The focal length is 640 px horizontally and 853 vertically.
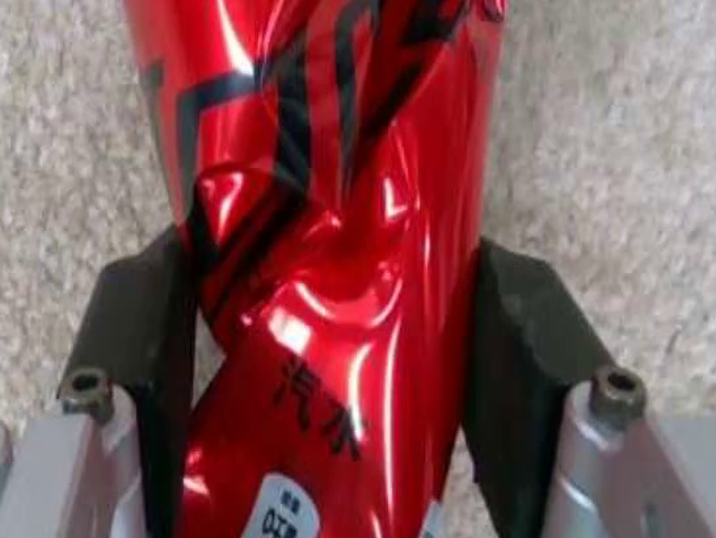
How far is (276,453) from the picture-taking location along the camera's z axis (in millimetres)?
101

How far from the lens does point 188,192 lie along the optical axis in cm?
10.0

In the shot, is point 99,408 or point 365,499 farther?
point 365,499

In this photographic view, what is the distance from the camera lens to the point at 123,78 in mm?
127

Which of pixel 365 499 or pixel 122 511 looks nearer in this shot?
pixel 122 511

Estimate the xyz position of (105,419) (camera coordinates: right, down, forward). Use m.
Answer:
(-0.032, 0.014, 0.077)

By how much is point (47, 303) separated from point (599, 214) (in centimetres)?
11.9

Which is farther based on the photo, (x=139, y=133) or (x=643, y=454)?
(x=139, y=133)

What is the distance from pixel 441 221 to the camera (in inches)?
4.10

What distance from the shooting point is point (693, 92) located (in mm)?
145

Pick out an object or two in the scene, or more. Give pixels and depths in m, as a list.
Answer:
- can (315, 184): 0.099 m

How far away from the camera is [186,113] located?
0.097 meters

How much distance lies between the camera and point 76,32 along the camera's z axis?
12.5cm

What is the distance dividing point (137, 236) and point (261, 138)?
0.160 ft

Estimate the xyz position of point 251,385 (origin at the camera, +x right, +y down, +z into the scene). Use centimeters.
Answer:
(-1.7, 1.4, 10.1)

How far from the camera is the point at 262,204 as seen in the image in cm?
9.8

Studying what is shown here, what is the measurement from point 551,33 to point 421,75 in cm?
5.1

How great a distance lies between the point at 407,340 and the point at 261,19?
0.043m
